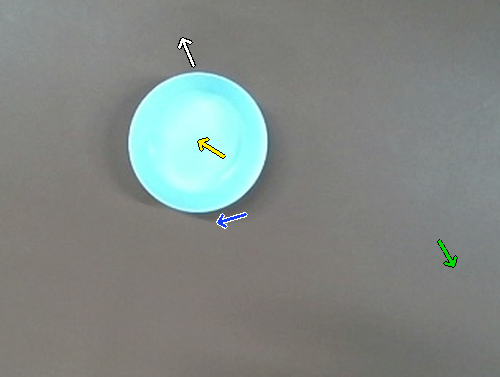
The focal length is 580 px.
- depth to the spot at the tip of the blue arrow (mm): 553
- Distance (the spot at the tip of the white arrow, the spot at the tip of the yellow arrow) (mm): 93
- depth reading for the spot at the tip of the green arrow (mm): 581
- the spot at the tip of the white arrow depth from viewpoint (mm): 535
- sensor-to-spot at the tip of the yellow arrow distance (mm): 540
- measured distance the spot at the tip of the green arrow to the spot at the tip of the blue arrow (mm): 228
